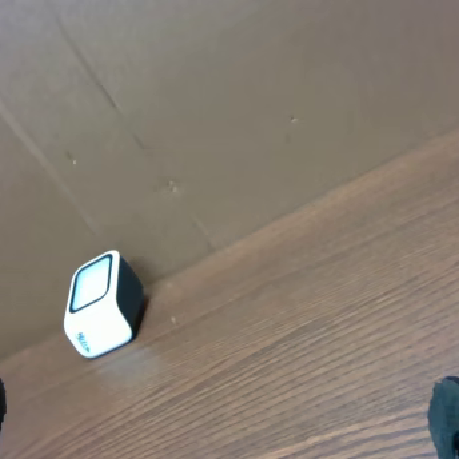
The span of the scanner from edge to edge is 0.119 meters.
From the look of it, the scanner is 0.559 meters from the camera.
